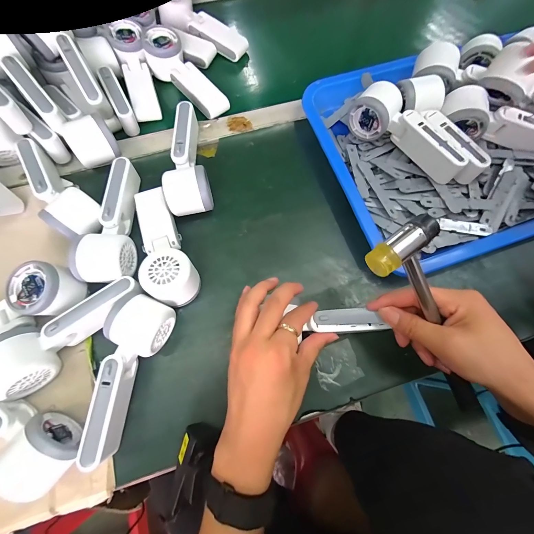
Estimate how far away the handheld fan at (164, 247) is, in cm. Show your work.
Opposite edges: (135, 194), (183, 306)
Actual size ≈ 14.8 cm
Apparent size = √((183 - 135)² + (306 - 194)²) = 122 px
Focal length ≈ 270 px
Depth = focal length · actual size / apparent size = 270 · 14.8 / 122 = 32.8 cm
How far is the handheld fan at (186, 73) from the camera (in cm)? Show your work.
Opposite edges: (147, 30), (215, 118)
Actual size ≈ 17.5 cm
Apparent size = √((215 - 147)² + (118 - 30)²) = 111 px
Depth = focal length · actual size / apparent size = 270 · 17.5 / 111 = 42.6 cm
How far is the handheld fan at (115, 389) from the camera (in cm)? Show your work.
Opposite edges: (155, 300), (78, 468)
Actual size ≈ 20.0 cm
Apparent size = √((155 - 78)² + (468 - 300)²) = 185 px
Depth = focal length · actual size / apparent size = 270 · 20.0 / 185 = 29.2 cm
